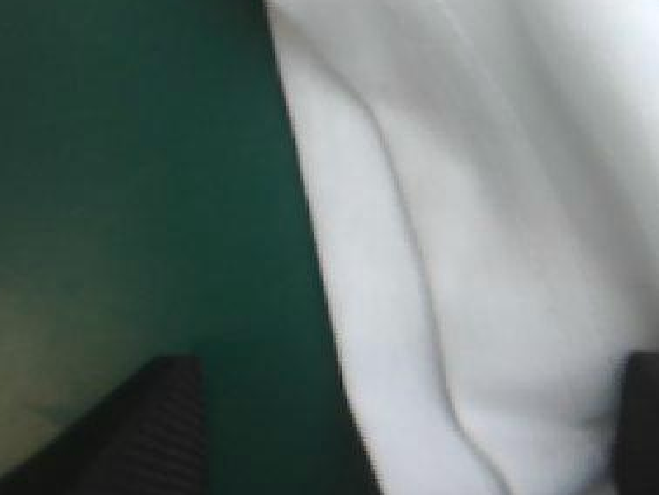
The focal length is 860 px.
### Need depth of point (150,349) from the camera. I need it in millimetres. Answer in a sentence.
Point (150,349) lies at roughly 127 mm from the camera.

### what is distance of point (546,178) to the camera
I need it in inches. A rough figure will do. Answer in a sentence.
The z-distance from the camera to point (546,178) is 4 in.

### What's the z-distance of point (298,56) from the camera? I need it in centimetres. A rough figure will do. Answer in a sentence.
The depth of point (298,56) is 12 cm.

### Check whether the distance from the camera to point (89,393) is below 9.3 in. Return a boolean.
True

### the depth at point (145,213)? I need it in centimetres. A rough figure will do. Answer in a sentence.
Along the camera's viewing axis, point (145,213) is 13 cm out.

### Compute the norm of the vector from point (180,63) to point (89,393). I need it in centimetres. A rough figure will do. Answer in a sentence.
From point (180,63) to point (89,393) it is 5 cm.

